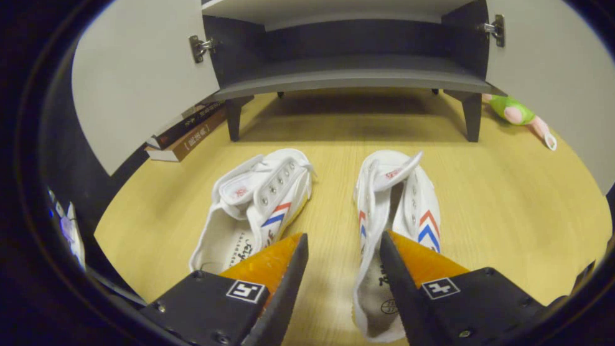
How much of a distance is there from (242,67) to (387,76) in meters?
0.317

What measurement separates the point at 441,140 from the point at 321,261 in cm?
27.7

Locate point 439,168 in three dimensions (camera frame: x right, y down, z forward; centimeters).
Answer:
(18.1, -0.3, 23.2)

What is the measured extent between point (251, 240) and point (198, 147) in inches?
13.06

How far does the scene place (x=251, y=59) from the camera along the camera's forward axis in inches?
15.33

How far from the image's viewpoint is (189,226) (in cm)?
24.2

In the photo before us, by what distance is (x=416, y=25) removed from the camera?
0.291 m

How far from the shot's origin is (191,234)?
0.754ft

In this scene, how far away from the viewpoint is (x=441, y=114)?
331 millimetres

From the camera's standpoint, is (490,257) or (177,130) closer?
(490,257)

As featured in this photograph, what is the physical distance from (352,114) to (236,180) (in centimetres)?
29.4

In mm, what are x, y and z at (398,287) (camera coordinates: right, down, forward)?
(47, 75, 86)

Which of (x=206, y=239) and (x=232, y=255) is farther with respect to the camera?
(x=232, y=255)

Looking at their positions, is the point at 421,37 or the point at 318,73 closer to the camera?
the point at 318,73

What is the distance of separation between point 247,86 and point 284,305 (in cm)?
31.7

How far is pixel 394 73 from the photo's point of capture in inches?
8.58

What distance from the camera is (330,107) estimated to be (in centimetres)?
42.6

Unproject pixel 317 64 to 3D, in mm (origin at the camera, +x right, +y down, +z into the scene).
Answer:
(12, -232, 325)

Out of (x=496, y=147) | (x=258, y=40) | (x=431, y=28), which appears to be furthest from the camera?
(x=258, y=40)

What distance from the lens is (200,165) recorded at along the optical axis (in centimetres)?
35.0

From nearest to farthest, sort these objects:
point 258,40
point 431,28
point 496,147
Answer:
point 496,147 < point 431,28 < point 258,40

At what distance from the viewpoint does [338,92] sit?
0.489 meters

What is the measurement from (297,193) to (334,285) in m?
0.114
